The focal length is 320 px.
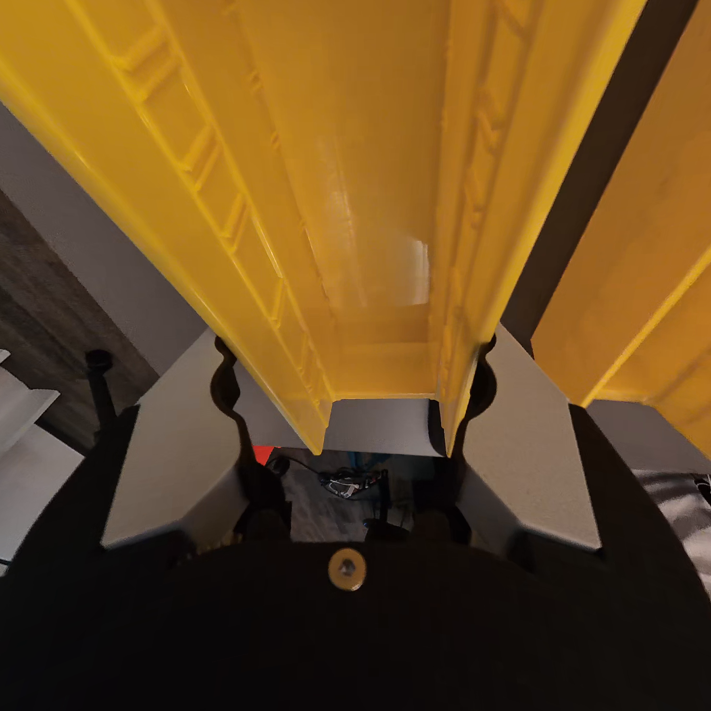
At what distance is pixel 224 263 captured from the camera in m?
0.119

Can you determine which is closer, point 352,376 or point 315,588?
point 315,588

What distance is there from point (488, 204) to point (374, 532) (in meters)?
2.535

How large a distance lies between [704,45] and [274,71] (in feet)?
0.590

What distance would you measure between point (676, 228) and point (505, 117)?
0.106 metres

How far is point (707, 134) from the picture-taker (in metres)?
0.120

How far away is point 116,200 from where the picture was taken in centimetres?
7.9

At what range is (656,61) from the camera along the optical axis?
14.9cm

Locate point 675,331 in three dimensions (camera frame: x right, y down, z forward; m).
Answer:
(0.231, -0.018, 0.233)

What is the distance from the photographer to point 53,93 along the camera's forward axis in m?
0.065

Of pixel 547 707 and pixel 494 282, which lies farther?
pixel 494 282

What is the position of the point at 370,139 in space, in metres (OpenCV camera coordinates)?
(0.008, -0.109, 0.159)

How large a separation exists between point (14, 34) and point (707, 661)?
15.0 cm

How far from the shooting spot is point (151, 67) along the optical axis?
0.290ft

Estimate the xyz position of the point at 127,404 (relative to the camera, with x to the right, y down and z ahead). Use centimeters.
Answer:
(-132.4, 28.1, 190.4)

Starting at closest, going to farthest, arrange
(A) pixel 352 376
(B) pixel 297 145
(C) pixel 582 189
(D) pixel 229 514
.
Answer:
(D) pixel 229 514 → (B) pixel 297 145 → (C) pixel 582 189 → (A) pixel 352 376

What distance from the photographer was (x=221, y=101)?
0.389 ft

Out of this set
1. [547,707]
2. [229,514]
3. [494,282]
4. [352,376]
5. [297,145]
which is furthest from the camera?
[352,376]

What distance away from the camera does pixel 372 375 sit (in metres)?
0.267

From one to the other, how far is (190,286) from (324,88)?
0.382ft

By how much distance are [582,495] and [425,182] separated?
16.1cm

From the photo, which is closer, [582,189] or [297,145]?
[297,145]

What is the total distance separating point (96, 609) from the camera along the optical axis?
0.168 feet
